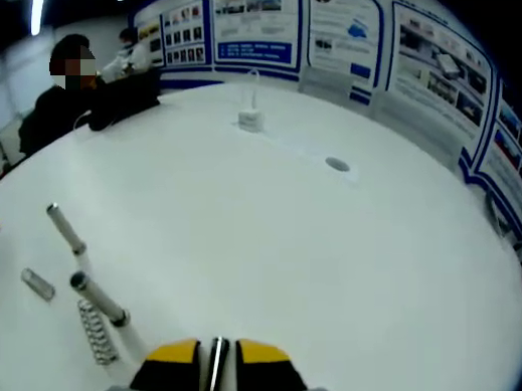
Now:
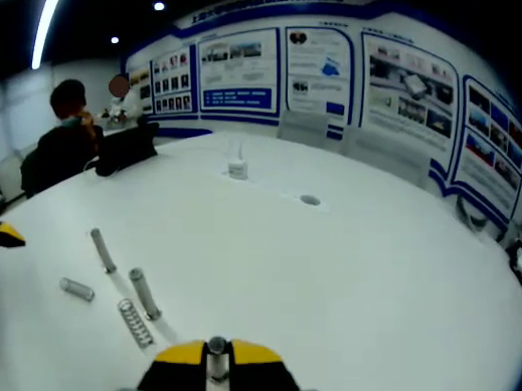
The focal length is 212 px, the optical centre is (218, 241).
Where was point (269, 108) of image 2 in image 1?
[288, 62]
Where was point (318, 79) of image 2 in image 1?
[343, 39]
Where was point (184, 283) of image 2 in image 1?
[163, 279]
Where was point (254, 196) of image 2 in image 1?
[270, 154]
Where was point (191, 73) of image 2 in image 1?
[204, 26]
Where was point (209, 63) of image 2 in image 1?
[224, 16]
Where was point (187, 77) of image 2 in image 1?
[200, 30]
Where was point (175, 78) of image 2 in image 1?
[187, 31]
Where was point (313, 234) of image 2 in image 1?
[343, 213]
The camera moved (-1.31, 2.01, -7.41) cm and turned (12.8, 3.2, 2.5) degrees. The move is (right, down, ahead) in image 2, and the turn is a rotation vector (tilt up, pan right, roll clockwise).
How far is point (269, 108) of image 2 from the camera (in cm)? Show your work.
Same point in image 1: (288, 62)
Lens distortion: too large to triangulate
Depth ≈ 186.7 cm
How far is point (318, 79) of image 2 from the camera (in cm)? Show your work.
Same point in image 1: (343, 39)
Lens distortion: too large to triangulate
Depth ≈ 135.1 cm
